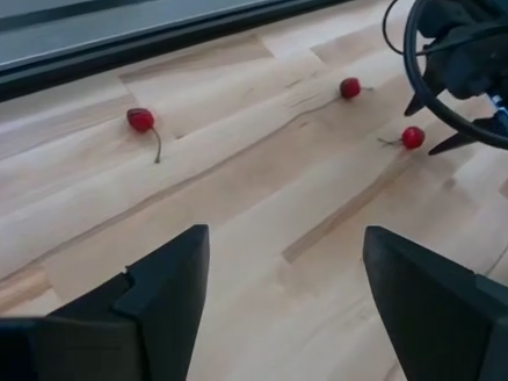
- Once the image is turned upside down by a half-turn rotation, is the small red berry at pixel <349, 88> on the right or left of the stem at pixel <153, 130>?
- Left
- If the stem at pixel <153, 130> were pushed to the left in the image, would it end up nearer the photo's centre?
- No
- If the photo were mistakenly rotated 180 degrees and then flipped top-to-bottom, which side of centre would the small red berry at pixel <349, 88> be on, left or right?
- Left
